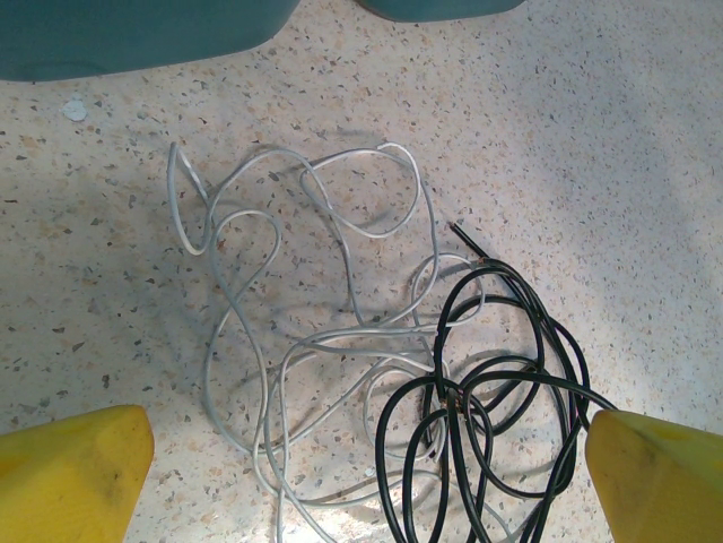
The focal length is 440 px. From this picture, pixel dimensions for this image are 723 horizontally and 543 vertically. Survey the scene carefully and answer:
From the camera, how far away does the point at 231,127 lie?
0.177 m

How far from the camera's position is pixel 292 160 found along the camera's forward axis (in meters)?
0.187

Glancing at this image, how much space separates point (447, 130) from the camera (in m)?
0.231

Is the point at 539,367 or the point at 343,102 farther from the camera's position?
the point at 539,367

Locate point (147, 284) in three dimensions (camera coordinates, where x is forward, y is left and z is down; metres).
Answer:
(0.153, 0.075, 0.005)

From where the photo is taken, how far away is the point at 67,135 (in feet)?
0.491

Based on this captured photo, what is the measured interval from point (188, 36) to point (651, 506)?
0.174 metres

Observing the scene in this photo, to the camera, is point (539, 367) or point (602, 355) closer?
point (539, 367)

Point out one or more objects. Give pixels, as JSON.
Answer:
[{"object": "white cable", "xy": [362, 333]}, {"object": "black cable", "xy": [451, 428]}]

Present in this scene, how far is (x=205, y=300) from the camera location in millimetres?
161

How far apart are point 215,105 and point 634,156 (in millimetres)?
286

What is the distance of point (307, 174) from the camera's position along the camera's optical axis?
188 mm

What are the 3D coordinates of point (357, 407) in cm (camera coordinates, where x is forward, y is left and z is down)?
(18.1, 0.2, 5.6)

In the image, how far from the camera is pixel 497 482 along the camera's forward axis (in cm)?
19.1

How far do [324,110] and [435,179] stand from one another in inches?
2.53

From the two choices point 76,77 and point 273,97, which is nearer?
point 76,77

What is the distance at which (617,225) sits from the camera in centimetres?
28.5

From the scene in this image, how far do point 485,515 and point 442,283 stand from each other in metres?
0.108
